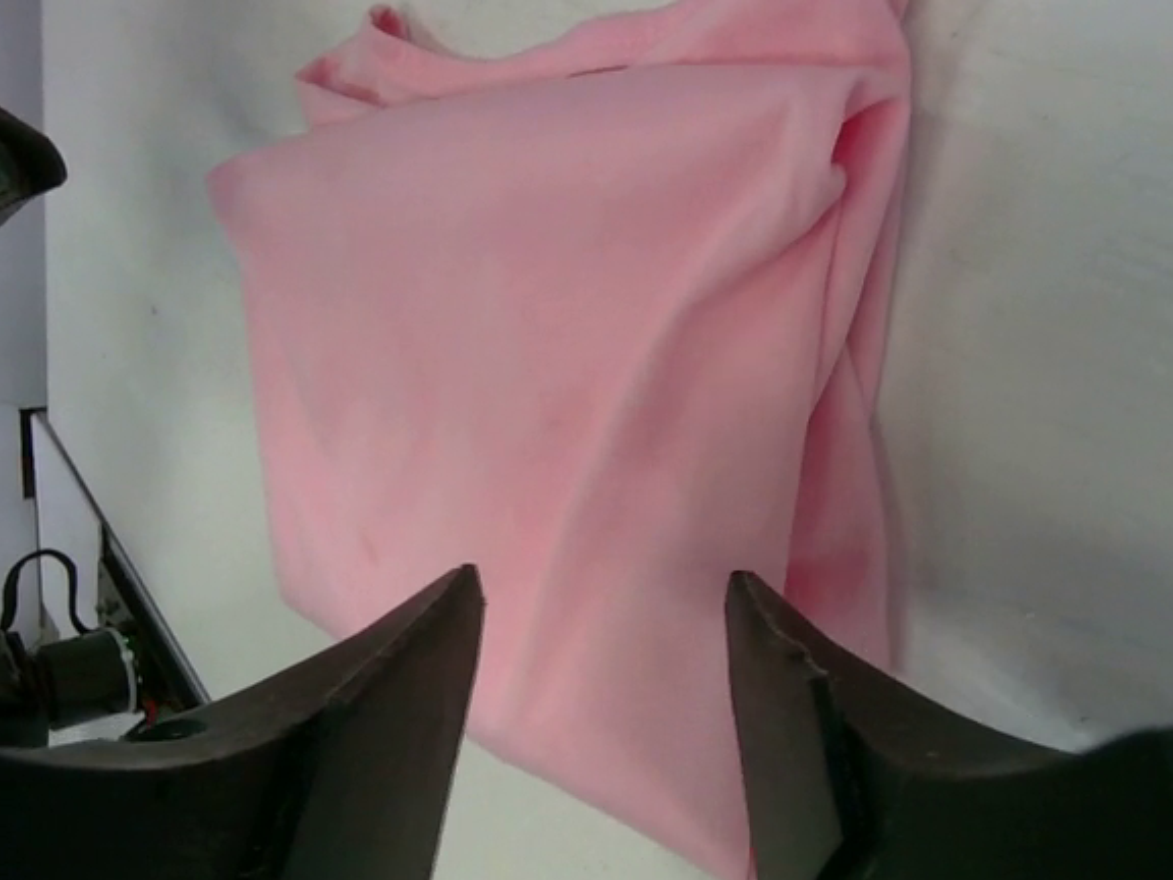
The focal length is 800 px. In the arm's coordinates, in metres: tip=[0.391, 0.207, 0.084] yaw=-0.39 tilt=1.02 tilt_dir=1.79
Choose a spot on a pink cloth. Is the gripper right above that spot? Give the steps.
Pink cloth: at (565, 284)
Where the gripper would land: (755, 555)
Offset right in the picture ≈ -0.055 m
Offset up in the picture ≈ 0.066 m
Picture right, in the arm's axes = (cos(yaw), sin(yaw)) = (cos(-0.39), sin(-0.39)) = (0.925, -0.380)
Picture up, in the arm's axes = (-sin(yaw), cos(yaw)) = (0.380, 0.925)
Move = offset right × picture right + offset up × picture up = -0.055 × (0.925, -0.380) + 0.066 × (0.380, 0.925) = (-0.026, 0.082) m
Goal = tip + move = (0.391, 0.207) + (-0.026, 0.082) = (0.365, 0.289) m
Distance to move = √((-0.026)² + 0.082²) = 0.086 m
Lined up (within 0.02 m)? 0.086 ≥ 0.02, so no
